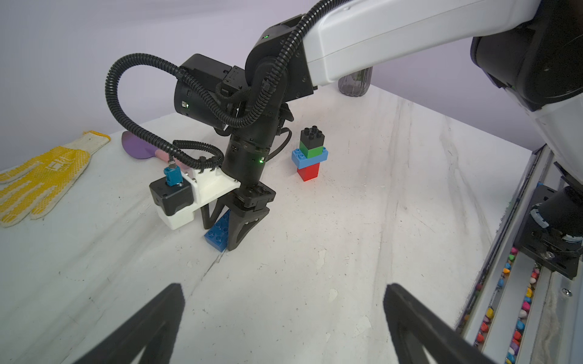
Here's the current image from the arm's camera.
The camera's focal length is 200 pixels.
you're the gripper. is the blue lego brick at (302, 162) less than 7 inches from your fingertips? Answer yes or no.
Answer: No.
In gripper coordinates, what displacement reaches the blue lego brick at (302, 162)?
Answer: Right by 1.1 inches; down by 2.3 inches; forward by 11.4 inches.
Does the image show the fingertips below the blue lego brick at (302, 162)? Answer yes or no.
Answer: Yes.
